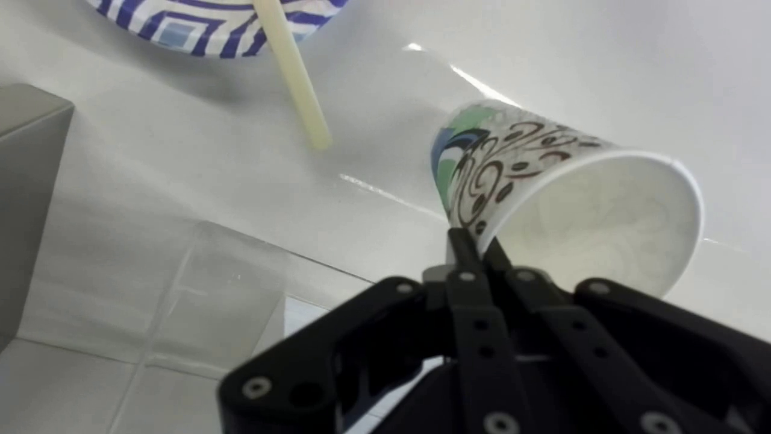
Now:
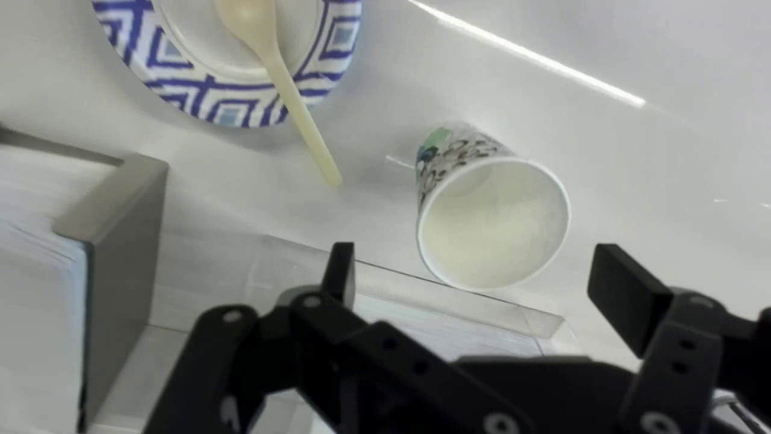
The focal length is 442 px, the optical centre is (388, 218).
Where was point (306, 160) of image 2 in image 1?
[274, 123]
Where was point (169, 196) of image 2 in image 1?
[69, 153]
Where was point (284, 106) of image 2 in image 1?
[262, 31]
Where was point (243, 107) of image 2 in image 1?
[200, 26]
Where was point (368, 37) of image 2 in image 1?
out of view
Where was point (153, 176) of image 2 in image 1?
[48, 116]
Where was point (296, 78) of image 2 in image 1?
[284, 1]
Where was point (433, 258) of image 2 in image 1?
hidden
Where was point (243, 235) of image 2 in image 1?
[174, 219]
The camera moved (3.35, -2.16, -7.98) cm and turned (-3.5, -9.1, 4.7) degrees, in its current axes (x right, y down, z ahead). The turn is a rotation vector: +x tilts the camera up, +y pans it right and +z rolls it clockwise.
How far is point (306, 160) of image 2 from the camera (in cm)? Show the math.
In image 1: (274, 123)
Lens distortion: small
With the camera's turn undone = (274, 123) rotated by (3.5, 9.1, -4.7) degrees = (337, 104)
Disparity in y = 104 − 160 = -56 px
Pixels from centre = 104 − 218 = -114 px
Depth = (focal length × move down − pixels from centre × move ahead) / disparity = (442 × (-2.16) − (-114) × (-7.98)) / (-56) = (-954.72 − 909.72) / (-56) = -1864.44 / (-56) = 33.3 cm
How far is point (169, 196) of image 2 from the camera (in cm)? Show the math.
In image 1: (69, 153)
Lens distortion: small
With the camera's turn undone = (69, 153) rotated by (3.5, 9.1, -4.7) degrees = (159, 154)
Disparity in y = 154 − 196 = -42 px
Pixels from centre = 154 − 218 = -64 px
Depth = (focal length × move down − pixels from centre × move ahead) / disparity = (442 × (-2.16) − (-64) × (-7.98)) / (-42) = (-954.72 − 510.72) / (-42) = -1465.44 / (-42) = 34.9 cm
